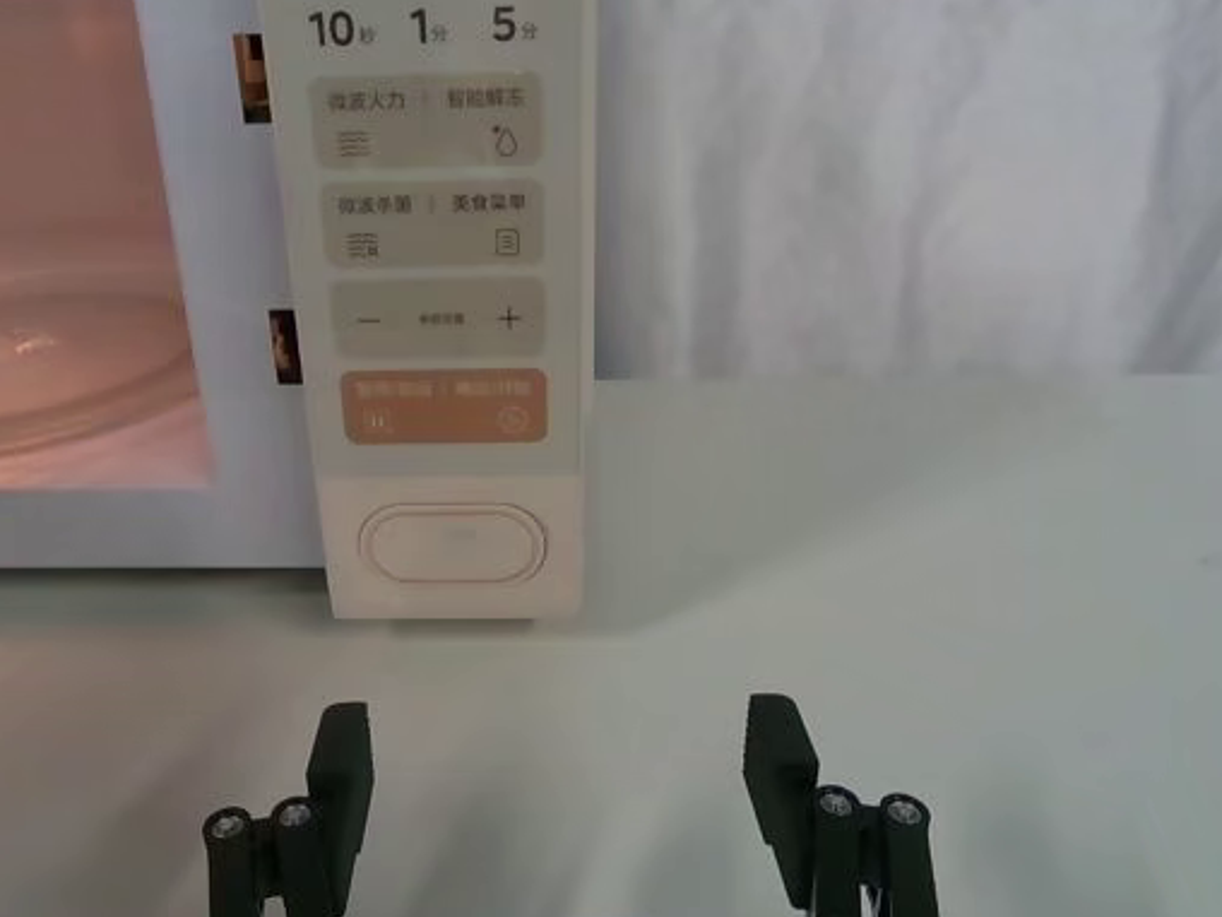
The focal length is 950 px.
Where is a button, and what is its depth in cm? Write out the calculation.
Location: (414, 545)
Edges: (362, 545), (544, 545)
Apparent size = 544 − 362 = 182 px
Physical size ≈ 5.7 cm
Depth = focal length × physical size / apparent size = 950 × 5.7 / 182 = 29.8 cm
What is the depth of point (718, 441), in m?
0.45
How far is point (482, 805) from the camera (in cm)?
25.5
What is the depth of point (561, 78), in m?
0.24
